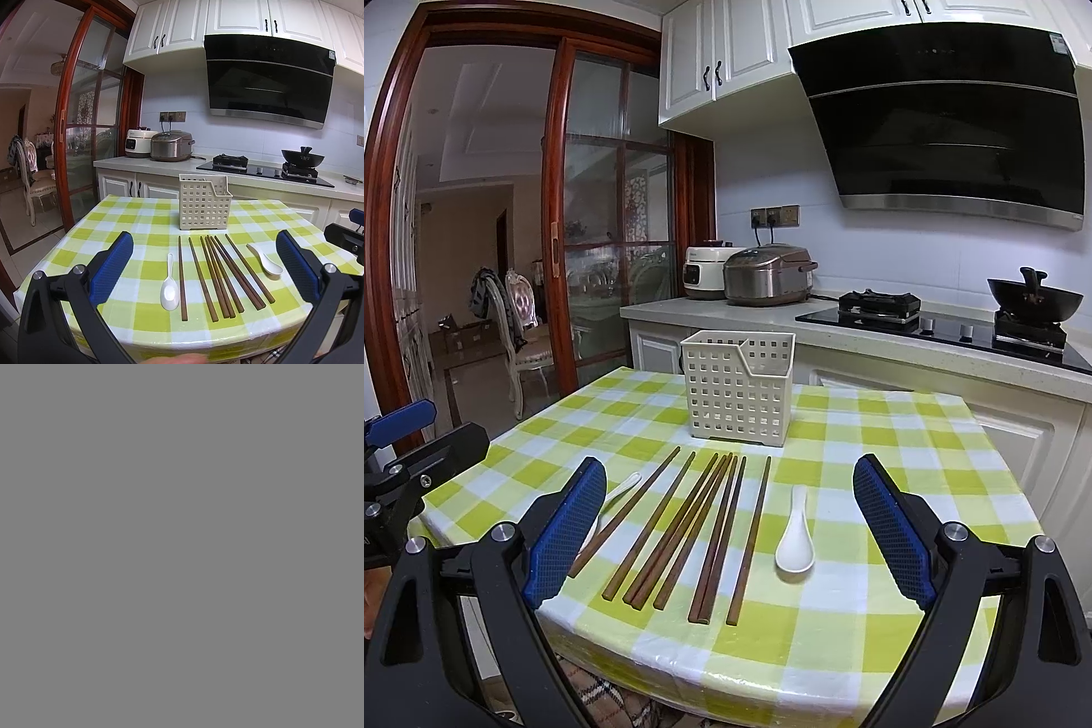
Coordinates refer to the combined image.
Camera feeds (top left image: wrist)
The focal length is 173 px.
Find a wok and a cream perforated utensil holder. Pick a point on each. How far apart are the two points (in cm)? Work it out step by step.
Wok: at (302, 158), depth ≈ 88.4 cm
Cream perforated utensil holder: at (205, 205), depth ≈ 47.2 cm
Offset in the image plane ≈ 60.6 cm
Depth offset = 88.4 − 47.2 = 41.2 cm
Total distance = √(offset in the image plane² + depth offset²) = √(60.6² + 41.2²) = 73.3 cm
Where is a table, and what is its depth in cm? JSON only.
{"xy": [138, 221], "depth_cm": 50.6}
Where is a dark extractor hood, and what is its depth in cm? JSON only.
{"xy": [267, 89], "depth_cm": 101.8}
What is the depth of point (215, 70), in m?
1.017
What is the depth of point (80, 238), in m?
0.360
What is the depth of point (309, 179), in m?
0.900
